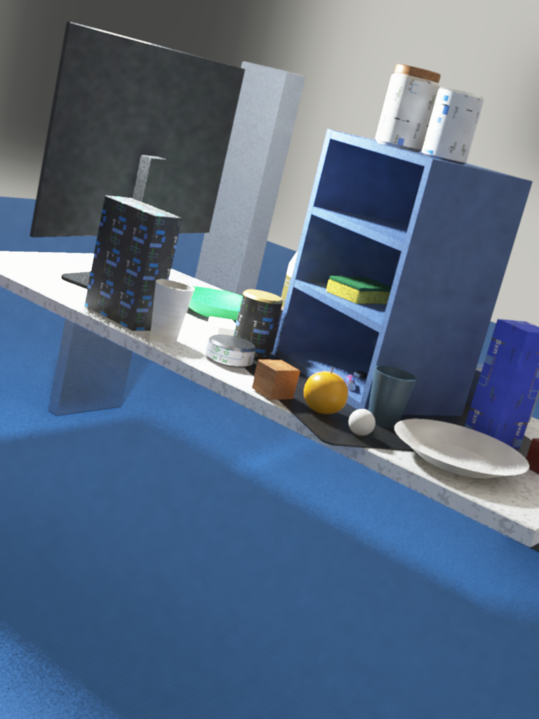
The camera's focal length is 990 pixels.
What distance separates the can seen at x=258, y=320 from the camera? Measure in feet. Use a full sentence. The can seen at x=258, y=320 lies at roughly 5.8 ft from the camera.
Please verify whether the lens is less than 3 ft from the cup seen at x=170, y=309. no
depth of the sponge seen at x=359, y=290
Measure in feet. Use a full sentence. Along the camera's viewing axis, the sponge seen at x=359, y=290 is 5.6 ft out.
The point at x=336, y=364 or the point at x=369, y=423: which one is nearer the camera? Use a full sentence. Out of the point at x=336, y=364 and the point at x=369, y=423, closest to the camera is the point at x=369, y=423.
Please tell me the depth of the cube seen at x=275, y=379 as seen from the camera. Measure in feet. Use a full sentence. Looking through the camera, the cube seen at x=275, y=379 is about 5.1 ft away.
